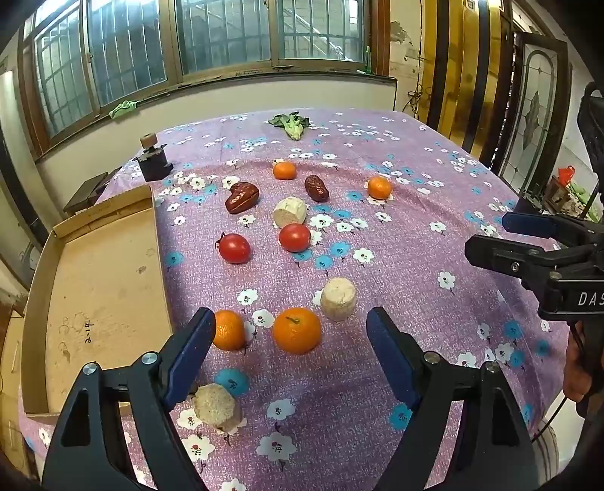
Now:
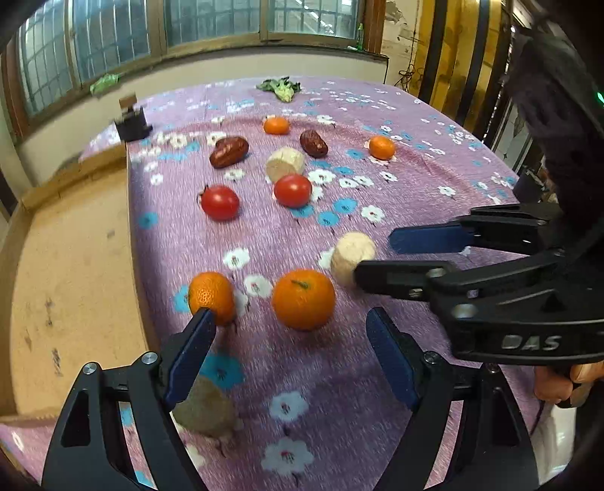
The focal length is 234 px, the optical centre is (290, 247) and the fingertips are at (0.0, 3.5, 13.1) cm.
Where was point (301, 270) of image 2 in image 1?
[297, 307]
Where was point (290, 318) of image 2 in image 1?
[285, 345]
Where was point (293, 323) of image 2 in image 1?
[288, 348]
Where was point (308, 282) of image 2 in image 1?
[299, 318]
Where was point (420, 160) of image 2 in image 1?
[415, 198]
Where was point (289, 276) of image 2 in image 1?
[286, 312]
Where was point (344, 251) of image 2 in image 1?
[329, 294]
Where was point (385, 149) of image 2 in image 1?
[382, 190]
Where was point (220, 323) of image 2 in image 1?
[233, 348]
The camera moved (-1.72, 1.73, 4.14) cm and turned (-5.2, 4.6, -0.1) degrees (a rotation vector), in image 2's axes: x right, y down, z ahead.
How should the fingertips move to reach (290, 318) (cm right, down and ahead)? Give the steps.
Same point in image 1: (285, 345)
Lens distortion: small
With the camera's turn undone = (285, 345) rotated by (5.2, -4.6, 0.1) degrees = (266, 321)
Parallax in x = 266 - 290 = -24 px
Pixels from centre = 266 - 290 = -24 px
Depth = (focal length * move right - pixels from centre * move ahead) / parallax = (234 * (-1.72) - (-24) * 4.14) / (-24) = (-402.48 - (-99.36)) / (-24) = -303.12 / (-24) = 12.6 cm
Right of the camera = (x - centre x) * depth / focal length = (290 - 290) * 12.6 / 234 = 0.0 cm
Down from the camera = (y - centre y) * depth / focal length = (318 - 247) * 12.6 / 234 = 3.8 cm
From the fingertips = (right, down, depth) - fingertips = (0.0, 3.8, 12.6) - (0.0, 3.5, 13.1) = (0.0, 0.3, -0.5) cm
Between the fingers? yes
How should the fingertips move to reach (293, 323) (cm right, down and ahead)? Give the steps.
Same point in image 1: (288, 348)
Lens distortion: small
With the camera's turn undone = (288, 348) rotated by (5.2, -4.6, 0.1) degrees = (269, 324)
Parallax in x = 269 - 293 = -24 px
Pixels from centre = 269 - 290 = -21 px
Depth = (focal length * move right - pixels from centre * move ahead) / parallax = (234 * (-1.72) - (-21) * 4.14) / (-24) = (-402.48 - (-86.94)) / (-24) = -315.54 / (-24) = 13.1 cm
Right of the camera = (x - centre x) * depth / focal length = (293 - 290) * 13.1 / 234 = 0.2 cm
Down from the camera = (y - centre y) * depth / focal length = (323 - 247) * 13.1 / 234 = 4.3 cm
From the fingertips = (right, down, depth) - fingertips = (0.2, 4.3, 13.1) - (0.0, 3.5, 13.1) = (0.2, 0.8, 0.0) cm
Between the fingers? yes
